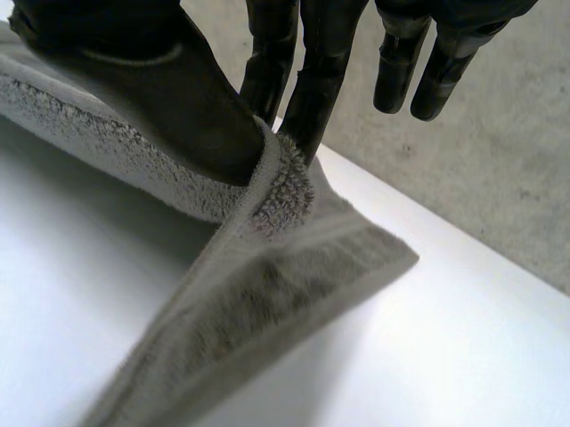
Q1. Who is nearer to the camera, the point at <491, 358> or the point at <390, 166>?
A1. The point at <491, 358>.

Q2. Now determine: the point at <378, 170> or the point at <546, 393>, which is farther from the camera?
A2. The point at <378, 170>.

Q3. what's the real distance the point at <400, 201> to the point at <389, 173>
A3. 6.7 centimeters.

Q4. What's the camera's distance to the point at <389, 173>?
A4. 67.7 centimeters.

